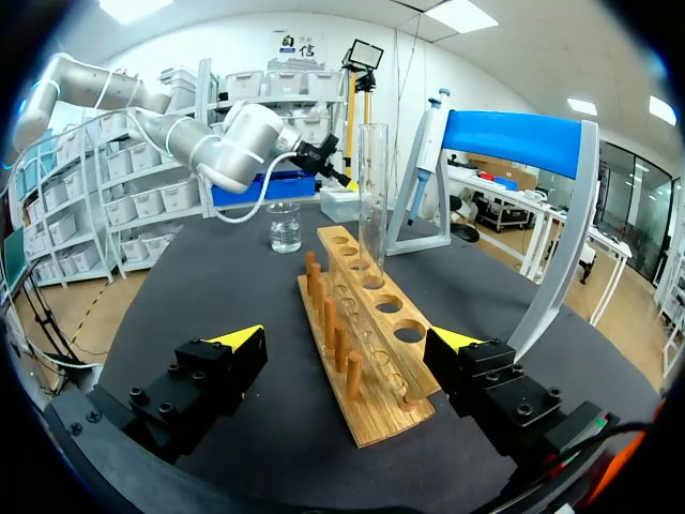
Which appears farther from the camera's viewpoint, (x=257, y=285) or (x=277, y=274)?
(x=277, y=274)

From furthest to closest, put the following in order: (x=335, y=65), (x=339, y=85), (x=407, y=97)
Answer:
(x=407, y=97) > (x=335, y=65) > (x=339, y=85)

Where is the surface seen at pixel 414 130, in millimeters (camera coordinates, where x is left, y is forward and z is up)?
(-837, 2437, 1487)

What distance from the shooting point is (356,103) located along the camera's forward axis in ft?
6.74

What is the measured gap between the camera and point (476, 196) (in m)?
2.88

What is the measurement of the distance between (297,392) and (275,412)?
0.03 meters

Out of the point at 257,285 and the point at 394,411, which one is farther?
the point at 257,285

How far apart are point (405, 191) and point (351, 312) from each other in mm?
234

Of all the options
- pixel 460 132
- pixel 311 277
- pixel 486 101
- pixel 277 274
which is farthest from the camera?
pixel 486 101

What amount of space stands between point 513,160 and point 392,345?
0.24 m

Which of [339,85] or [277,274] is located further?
[339,85]

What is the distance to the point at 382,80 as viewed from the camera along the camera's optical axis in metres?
2.04

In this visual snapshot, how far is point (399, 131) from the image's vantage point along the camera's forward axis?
238.2cm

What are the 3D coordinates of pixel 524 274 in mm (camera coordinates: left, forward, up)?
(-1439, 1405, -200)

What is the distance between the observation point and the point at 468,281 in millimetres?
335

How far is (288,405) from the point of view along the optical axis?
15.9 centimetres

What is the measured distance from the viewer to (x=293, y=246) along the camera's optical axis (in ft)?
1.37

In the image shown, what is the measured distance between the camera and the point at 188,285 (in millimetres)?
303

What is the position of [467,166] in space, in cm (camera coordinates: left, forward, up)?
(-124.6, 199.8, 86.7)

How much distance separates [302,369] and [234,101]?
1.83 meters

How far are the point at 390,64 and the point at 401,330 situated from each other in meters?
2.89

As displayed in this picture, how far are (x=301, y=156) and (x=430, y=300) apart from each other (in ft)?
1.37

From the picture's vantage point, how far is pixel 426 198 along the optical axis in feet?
9.27
